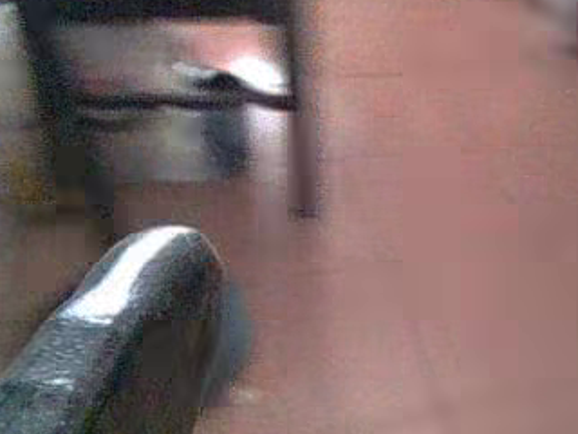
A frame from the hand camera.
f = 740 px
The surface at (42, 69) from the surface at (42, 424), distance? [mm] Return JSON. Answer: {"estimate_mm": 772}
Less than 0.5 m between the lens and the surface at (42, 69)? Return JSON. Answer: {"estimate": false}
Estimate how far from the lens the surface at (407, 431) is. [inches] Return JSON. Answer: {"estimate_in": 35.0}
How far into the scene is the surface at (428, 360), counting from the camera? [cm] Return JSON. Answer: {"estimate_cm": 96.4}
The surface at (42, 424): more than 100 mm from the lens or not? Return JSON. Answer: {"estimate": false}
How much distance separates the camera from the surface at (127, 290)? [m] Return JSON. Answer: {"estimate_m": 0.081}
